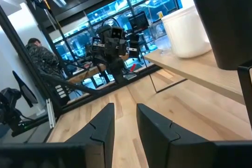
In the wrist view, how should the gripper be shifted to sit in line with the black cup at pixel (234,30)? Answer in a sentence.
The end effector points straight at the black cup at pixel (234,30) after shifting 124 mm to the right and 52 mm up.

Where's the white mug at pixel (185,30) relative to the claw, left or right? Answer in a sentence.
With the gripper as reference, the white mug at pixel (185,30) sits to the right.

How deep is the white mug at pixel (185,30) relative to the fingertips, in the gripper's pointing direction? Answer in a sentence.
Along the gripper's pointing direction, the white mug at pixel (185,30) lies ahead of the fingertips by 188 mm.

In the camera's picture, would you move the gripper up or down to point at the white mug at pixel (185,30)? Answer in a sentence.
In the wrist camera image, pointing straight at the white mug at pixel (185,30) requires the gripper to move up.

